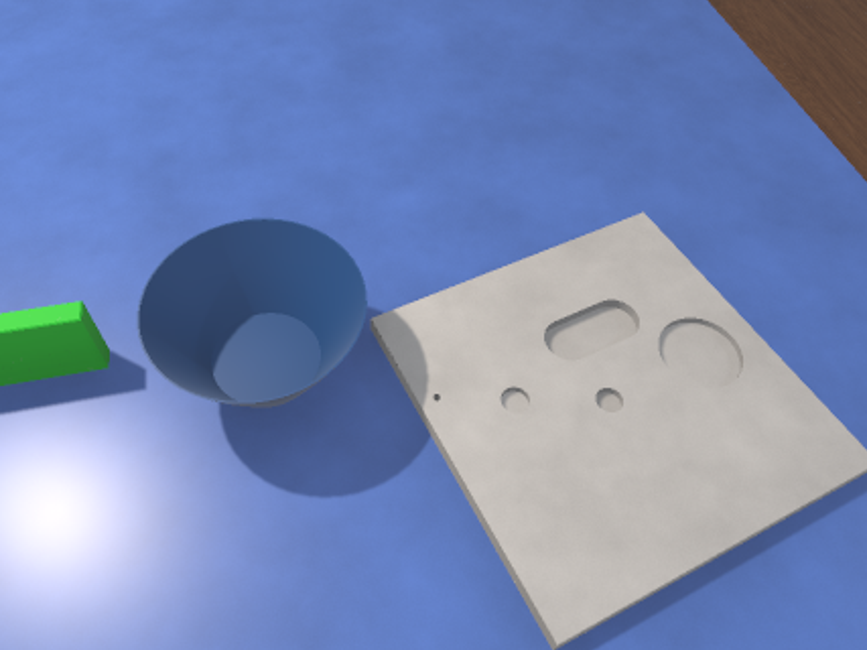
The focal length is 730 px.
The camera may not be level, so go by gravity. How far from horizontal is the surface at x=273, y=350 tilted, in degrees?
0°.
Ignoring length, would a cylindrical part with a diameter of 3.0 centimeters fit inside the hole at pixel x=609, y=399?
No.
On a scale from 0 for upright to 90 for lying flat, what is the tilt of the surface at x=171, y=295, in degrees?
26°.
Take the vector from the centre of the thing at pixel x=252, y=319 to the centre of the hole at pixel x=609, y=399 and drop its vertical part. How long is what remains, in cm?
18.4 centimeters.
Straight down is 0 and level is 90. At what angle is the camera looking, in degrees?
35°.
